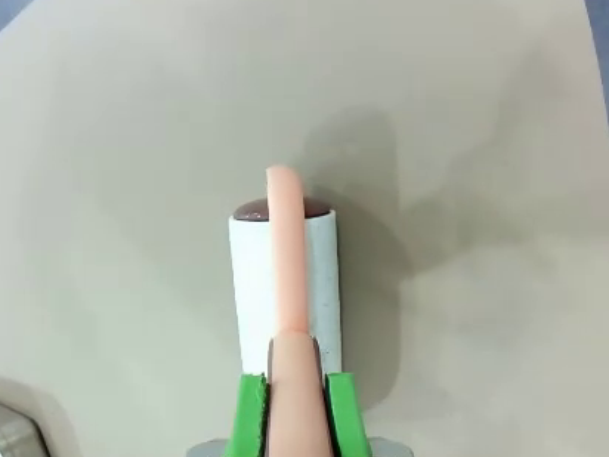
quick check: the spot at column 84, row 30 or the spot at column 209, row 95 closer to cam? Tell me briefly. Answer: The spot at column 209, row 95, I think.
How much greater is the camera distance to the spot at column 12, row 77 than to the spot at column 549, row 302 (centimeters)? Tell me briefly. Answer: Depth difference is 19.2 centimeters.
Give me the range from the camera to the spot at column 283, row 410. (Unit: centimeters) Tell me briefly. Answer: It's roughly 12.3 centimeters from the lens.
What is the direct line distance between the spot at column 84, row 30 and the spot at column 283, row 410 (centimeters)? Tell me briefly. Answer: Estimated: 30.1 centimeters.
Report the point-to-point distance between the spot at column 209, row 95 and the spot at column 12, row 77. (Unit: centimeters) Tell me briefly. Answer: Close to 23.1 centimeters.
